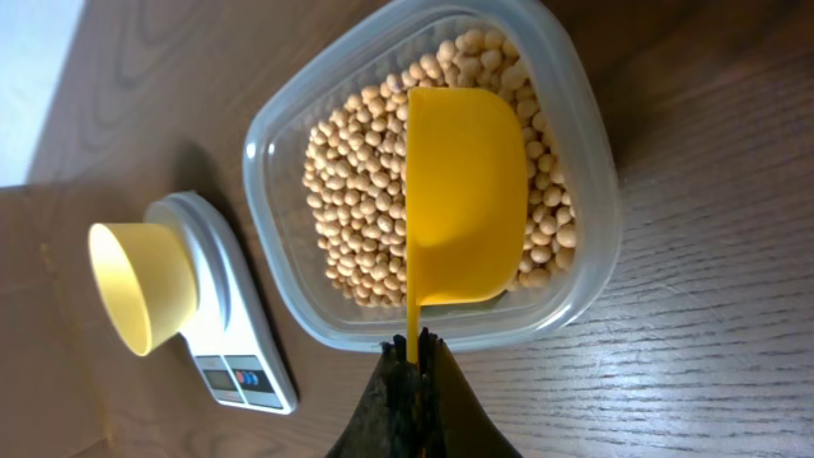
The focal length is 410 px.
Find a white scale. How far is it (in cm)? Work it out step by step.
Position in the image: (227, 332)
Edge pixels: (173, 193), (256, 410)
Apparent size = √((256 − 173)² + (410 − 193)²) = 232 px
True size ≈ 21.9 cm
Distance from the camera = focal length × true size ÷ apparent size = 410 × 21.9 ÷ 232 = 38.7 cm
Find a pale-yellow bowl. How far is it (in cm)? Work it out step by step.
Position in the image: (140, 256)
Edge pixels: (127, 224), (165, 340)
Apparent size = √((165 − 127)² + (340 − 224)²) = 122 px
True size ≈ 10.1 cm
Distance from the camera = focal length × true size ÷ apparent size = 410 × 10.1 ÷ 122 = 33.9 cm
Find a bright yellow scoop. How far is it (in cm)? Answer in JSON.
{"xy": [459, 269], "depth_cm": 10.1}
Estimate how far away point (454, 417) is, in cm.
6.2
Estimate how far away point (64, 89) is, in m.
0.58
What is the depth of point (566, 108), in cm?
10.8
